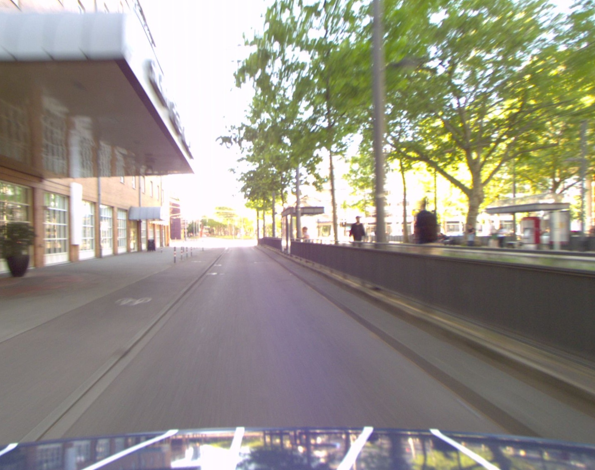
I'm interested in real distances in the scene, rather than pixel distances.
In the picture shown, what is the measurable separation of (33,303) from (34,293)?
68.0 inches

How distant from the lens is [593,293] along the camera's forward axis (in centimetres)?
313

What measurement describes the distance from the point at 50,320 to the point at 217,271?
35.1 feet

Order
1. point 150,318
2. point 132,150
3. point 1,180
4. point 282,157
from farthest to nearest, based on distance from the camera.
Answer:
point 282,157, point 1,180, point 132,150, point 150,318

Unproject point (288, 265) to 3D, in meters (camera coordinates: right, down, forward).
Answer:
(-0.57, 1.47, 18.33)

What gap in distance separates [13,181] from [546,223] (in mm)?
25719

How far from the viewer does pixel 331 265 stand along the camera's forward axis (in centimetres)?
1114

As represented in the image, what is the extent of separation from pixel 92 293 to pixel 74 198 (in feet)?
40.0

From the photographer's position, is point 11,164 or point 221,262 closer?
point 11,164

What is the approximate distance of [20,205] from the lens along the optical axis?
48.7 ft

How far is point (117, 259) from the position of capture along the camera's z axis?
23.3m

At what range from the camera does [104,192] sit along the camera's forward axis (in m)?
24.9

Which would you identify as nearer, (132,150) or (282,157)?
(132,150)

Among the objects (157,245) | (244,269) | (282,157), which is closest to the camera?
(244,269)

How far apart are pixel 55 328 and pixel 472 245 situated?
25.3 metres

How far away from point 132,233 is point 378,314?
2977 centimetres

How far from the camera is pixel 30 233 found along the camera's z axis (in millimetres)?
12798

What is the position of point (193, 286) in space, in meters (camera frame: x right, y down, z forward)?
(-3.49, 1.68, 12.01)

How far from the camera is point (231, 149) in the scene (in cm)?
1166

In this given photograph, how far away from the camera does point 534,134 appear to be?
30.9 m

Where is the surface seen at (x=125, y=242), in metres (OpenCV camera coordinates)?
(-14.92, 0.65, 30.64)

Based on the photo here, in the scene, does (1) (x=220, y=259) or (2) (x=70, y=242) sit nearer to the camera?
(2) (x=70, y=242)

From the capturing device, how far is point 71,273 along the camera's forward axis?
15031 millimetres
